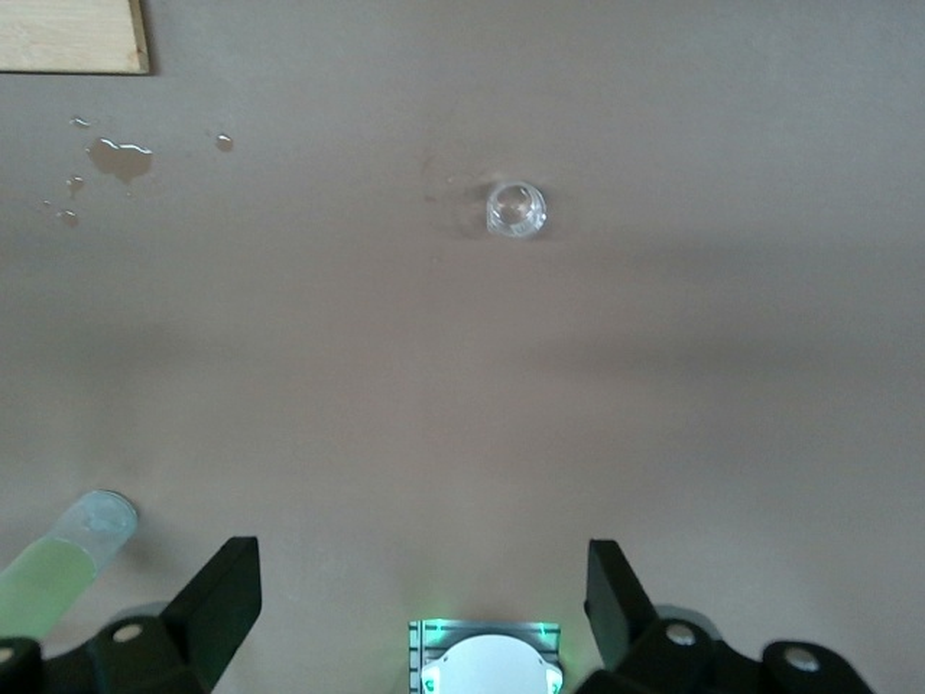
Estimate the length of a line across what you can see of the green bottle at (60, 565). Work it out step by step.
True size ≈ 6.9 cm
Edges: (34, 543), (85, 587)
Size in the image = √((85 − 34)² + (587 − 543)²) = 67 px
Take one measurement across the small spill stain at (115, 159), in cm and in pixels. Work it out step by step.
True size ≈ 5.7 cm
Edges: (86, 149), (148, 170)
Size in the image = √((148 − 86)² + (170 − 149)²) = 65 px
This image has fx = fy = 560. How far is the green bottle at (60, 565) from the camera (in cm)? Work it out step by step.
Distance = focal length × true size ÷ size in the image = 560 × 6.9 ÷ 67 = 57.7 cm
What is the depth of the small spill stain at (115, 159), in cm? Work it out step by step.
Distance = focal length × true size ÷ size in the image = 560 × 5.7 ÷ 65 = 49.1 cm
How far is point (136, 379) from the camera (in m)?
0.59
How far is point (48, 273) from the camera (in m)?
0.55
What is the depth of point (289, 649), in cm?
74.2
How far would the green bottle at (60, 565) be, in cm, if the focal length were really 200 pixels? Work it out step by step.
Distance = focal length × true size ÷ size in the image = 200 × 6.9 ÷ 67 = 20.6 cm
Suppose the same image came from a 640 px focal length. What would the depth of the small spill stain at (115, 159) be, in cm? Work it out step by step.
Distance = focal length × true size ÷ size in the image = 640 × 5.7 ÷ 65 = 56.1 cm
